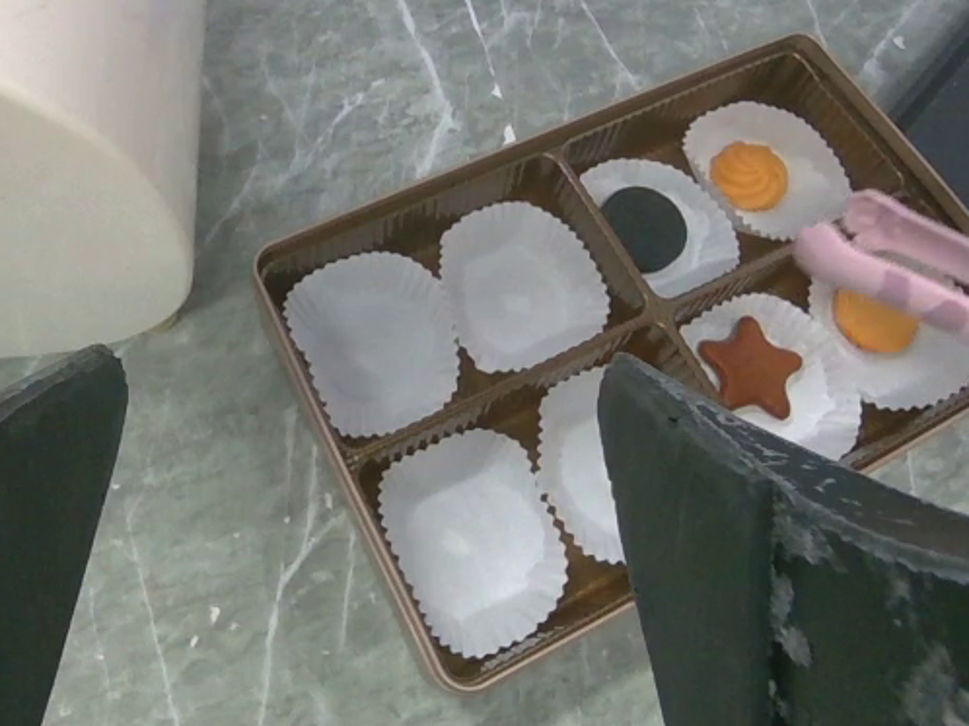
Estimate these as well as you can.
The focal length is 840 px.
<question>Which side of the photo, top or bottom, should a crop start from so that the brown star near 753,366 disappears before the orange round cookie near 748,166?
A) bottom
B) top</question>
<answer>A) bottom</answer>
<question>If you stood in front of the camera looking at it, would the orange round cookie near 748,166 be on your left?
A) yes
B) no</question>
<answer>A) yes</answer>
